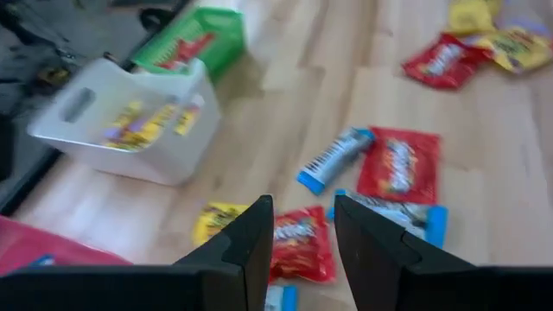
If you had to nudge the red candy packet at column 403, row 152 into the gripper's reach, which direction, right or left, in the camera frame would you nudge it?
left

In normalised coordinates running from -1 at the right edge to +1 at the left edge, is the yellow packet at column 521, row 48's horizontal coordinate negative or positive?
negative

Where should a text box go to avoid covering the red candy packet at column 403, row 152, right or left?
left

